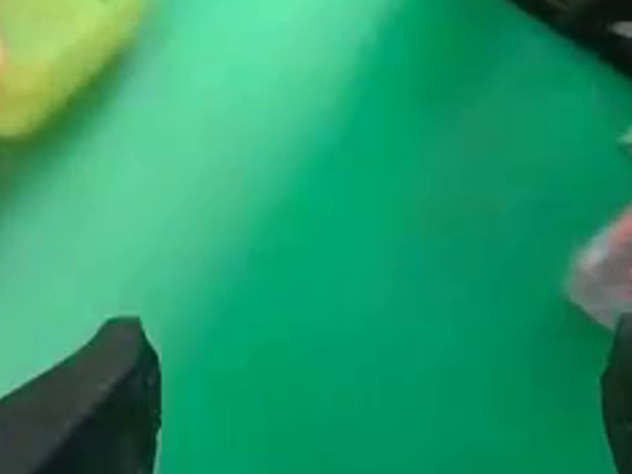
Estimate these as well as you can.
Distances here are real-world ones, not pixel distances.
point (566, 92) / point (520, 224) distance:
5.3 inches
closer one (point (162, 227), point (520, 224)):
point (162, 227)
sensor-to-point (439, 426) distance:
16.5 inches
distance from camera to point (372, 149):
19.6 inches
